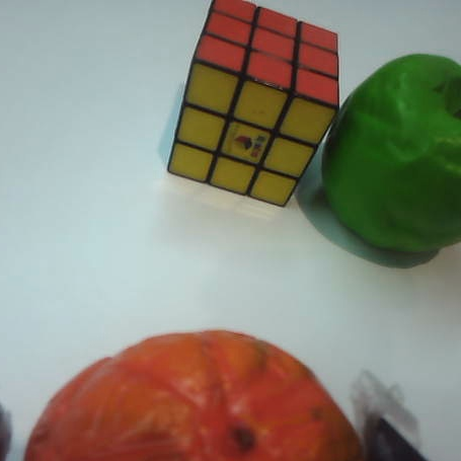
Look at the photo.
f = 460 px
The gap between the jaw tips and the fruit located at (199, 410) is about 10 mm.
